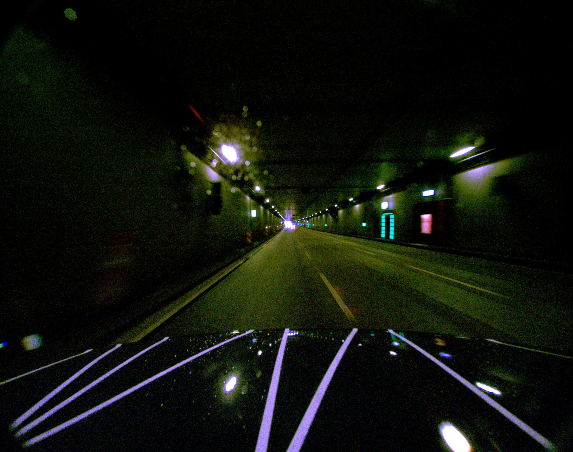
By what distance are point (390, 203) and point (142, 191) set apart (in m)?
18.2

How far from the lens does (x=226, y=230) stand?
37.2 feet

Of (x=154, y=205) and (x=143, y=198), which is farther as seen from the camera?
(x=154, y=205)

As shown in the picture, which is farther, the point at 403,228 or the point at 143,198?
the point at 403,228

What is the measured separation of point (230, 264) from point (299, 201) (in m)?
22.4

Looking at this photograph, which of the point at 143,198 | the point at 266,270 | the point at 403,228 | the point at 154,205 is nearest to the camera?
the point at 143,198

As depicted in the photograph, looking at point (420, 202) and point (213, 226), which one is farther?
point (420, 202)

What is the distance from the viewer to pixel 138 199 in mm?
4687

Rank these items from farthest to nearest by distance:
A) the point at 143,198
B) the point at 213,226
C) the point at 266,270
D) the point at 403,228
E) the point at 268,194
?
the point at 268,194, the point at 403,228, the point at 213,226, the point at 266,270, the point at 143,198

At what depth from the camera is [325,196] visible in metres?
24.9

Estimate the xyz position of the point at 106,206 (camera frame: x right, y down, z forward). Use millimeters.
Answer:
(-3474, -411, 3865)

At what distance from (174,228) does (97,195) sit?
99.1 inches

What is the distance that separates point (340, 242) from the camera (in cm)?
1730

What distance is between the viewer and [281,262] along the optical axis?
30.9ft

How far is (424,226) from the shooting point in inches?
505

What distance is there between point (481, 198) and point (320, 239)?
538 inches

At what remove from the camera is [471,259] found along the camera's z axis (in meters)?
8.20

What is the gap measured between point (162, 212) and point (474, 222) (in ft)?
43.4

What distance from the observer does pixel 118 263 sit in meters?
3.53

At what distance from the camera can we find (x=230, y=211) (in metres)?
12.1

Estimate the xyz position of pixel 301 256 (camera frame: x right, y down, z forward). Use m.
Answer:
(0.75, 1.50, 10.62)

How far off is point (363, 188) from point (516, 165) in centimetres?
1210

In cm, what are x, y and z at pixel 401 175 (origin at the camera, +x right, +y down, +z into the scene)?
(821, -384, 1454)
